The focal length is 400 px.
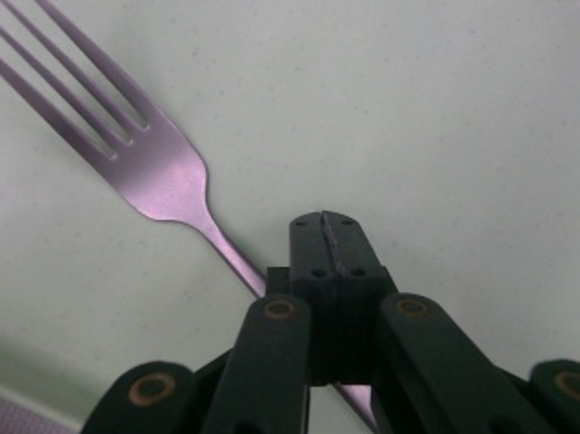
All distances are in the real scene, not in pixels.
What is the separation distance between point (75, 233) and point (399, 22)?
0.111 metres

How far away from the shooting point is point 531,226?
4.59 inches

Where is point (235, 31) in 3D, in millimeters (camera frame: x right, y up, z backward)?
(-16, 53, -113)

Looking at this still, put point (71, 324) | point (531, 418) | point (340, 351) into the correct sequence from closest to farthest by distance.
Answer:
1. point (531, 418)
2. point (340, 351)
3. point (71, 324)

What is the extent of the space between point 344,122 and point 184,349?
0.079 m

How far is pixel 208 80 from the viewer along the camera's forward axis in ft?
0.369

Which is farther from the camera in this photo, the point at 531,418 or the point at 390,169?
the point at 390,169

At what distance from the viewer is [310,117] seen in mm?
114

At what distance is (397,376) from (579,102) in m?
0.107

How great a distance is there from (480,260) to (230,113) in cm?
8.4

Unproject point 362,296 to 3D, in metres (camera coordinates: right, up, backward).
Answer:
(0.014, -0.015, -0.076)

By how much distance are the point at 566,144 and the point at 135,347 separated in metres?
0.139

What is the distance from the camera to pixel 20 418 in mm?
102

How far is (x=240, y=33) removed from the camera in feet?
0.373

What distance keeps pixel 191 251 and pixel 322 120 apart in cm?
5.3

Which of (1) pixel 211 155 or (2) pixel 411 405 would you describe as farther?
(1) pixel 211 155

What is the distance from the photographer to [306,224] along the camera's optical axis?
0.103 m

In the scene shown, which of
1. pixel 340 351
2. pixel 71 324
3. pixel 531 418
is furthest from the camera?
pixel 71 324

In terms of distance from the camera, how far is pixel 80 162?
0.110 metres

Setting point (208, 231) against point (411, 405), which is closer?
point (411, 405)

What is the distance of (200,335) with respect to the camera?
110 millimetres

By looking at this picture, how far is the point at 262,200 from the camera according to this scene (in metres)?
0.112

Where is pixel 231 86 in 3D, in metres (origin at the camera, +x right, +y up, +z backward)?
(-0.017, 0.037, -0.113)
